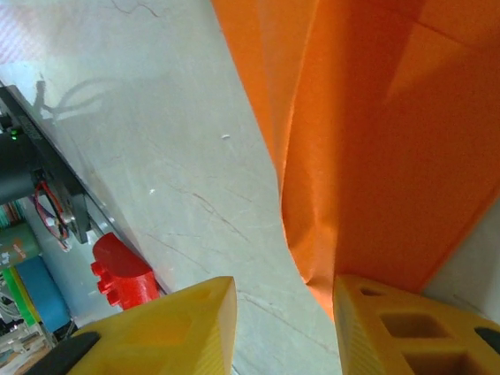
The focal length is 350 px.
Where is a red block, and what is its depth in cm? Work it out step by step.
Position in the image: (128, 284)
Opposite edges: (101, 277), (144, 261)
Apparent span = sqrt((144 - 101)**2 + (277 - 261)**2) = 46 px
True span ~ 3.0 cm
Distance = focal length * true span / apparent span = 350 * 3.0 / 46 = 22.8 cm
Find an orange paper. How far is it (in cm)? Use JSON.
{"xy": [403, 72], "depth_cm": 6.3}
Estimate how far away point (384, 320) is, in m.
0.072
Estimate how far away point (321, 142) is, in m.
0.081
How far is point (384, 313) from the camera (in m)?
0.071
